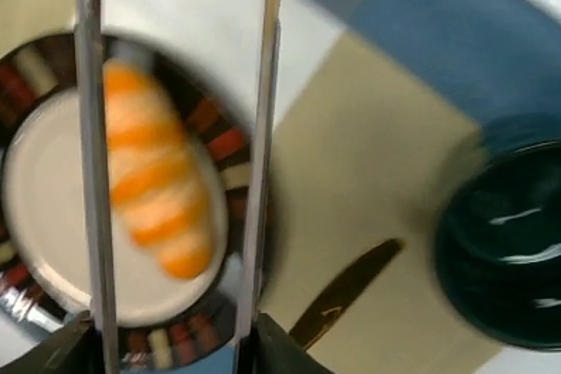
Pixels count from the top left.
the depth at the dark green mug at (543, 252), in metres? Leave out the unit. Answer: 0.282
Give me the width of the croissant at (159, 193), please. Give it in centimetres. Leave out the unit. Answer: 4.9
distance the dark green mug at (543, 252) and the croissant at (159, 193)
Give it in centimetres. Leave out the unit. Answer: 20.3
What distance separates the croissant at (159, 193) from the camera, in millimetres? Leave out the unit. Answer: 307
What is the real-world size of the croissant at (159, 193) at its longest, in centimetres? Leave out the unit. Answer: 11.6
